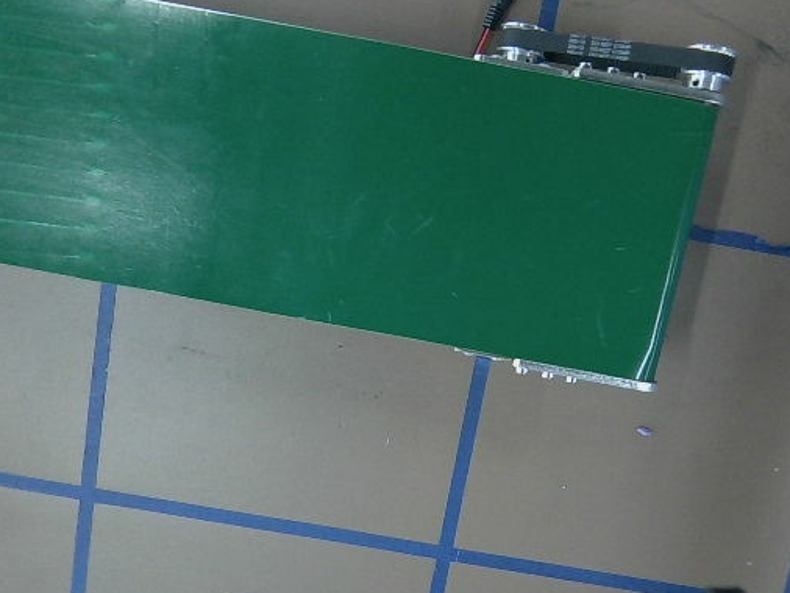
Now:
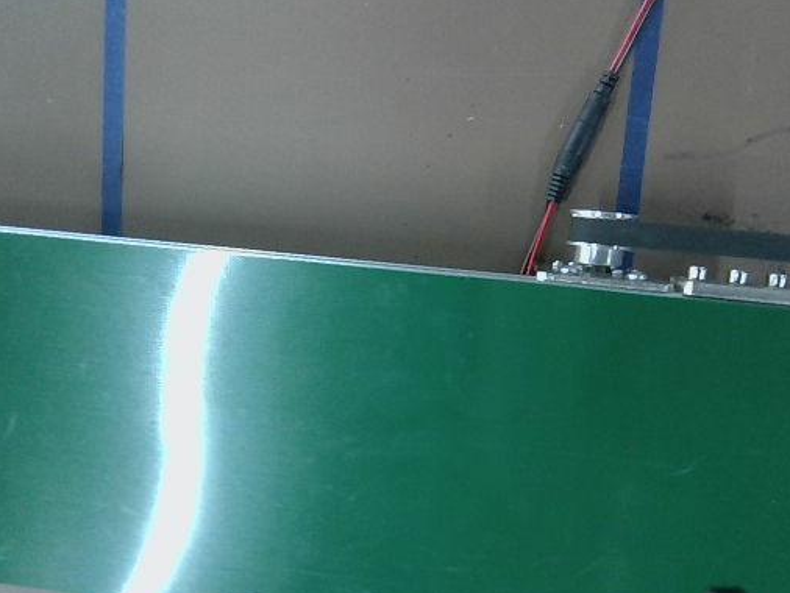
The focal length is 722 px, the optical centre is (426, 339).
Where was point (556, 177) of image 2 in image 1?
[493, 8]
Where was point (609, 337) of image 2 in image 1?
[521, 104]
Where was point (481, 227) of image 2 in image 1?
[433, 43]
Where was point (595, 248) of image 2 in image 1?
[517, 52]
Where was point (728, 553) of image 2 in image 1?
[590, 270]
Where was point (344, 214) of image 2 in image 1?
[327, 23]
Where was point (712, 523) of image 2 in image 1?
[581, 248]
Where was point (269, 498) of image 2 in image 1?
[260, 210]
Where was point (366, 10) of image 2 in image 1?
out of view
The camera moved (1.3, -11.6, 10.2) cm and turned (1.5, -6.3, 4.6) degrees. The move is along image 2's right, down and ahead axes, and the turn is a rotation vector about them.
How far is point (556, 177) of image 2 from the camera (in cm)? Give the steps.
In image 1: (493, 8)
Lens distortion: small
Without the rotation = (493, 8) rotated by (-1.5, 6.3, -4.6) degrees = (547, 19)
Disparity in y = 19 - 177 = -158 px
Pixels from centre = 19 - 339 = -320 px
Depth = (focal length * move down - pixels from centre * move ahead) / disparity = (722 * (-11.6) - (-320) * 10.2) / (-158) = (-8375.2 - (-3264)) / (-158) = -5111.2 / (-158) = 32.3 cm
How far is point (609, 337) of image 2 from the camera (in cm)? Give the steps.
In image 1: (521, 104)
Lens distortion: small
Without the rotation = (521, 104) rotated by (-1.5, 6.3, -4.6) degrees = (583, 110)
Disparity in y = 110 - 337 = -227 px
Pixels from centre = 110 - 339 = -229 px
Depth = (focal length * move down - pixels from centre * move ahead) / disparity = (722 * (-11.6) - (-229) * 10.2) / (-227) = (-8375.2 - (-2335.8)) / (-227) = -6039.4 / (-227) = 26.6 cm
